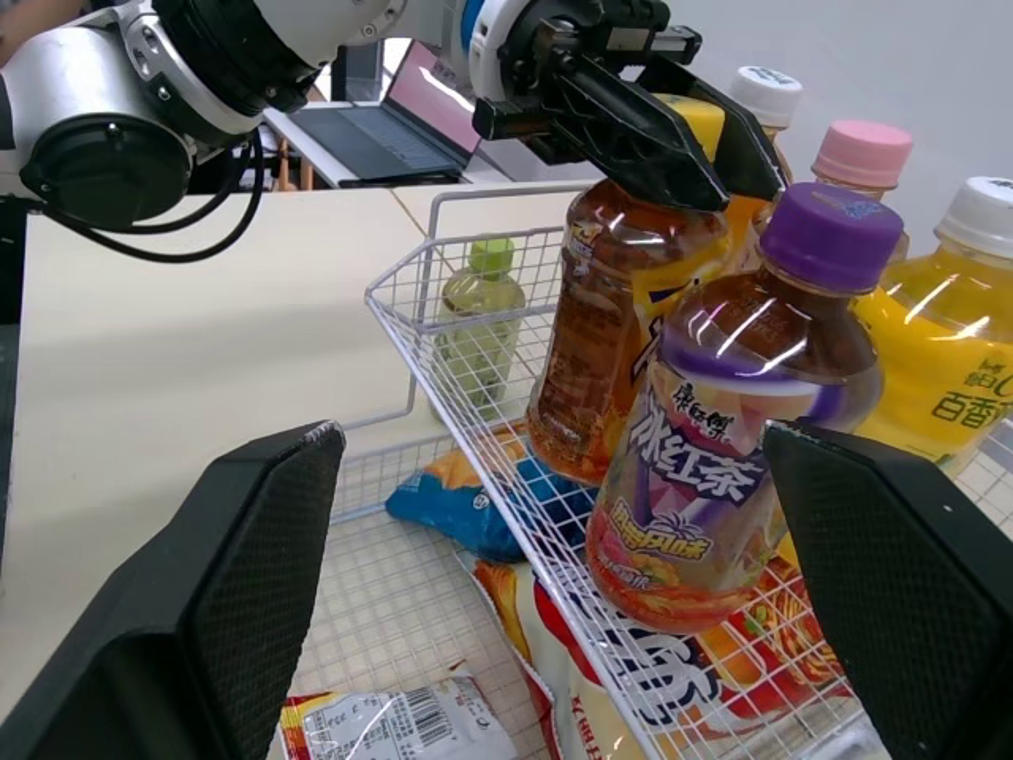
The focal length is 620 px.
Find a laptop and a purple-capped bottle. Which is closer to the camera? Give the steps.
Laptop: pixel (420, 135), depth ≈ 121.0 cm
Purple-capped bottle: pixel (765, 344), depth ≈ 15.9 cm
Depths: 15.9 < 121.0
Closer to the camera: purple-capped bottle
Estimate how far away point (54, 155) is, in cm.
24.8
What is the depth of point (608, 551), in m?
0.21
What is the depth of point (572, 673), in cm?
28.2
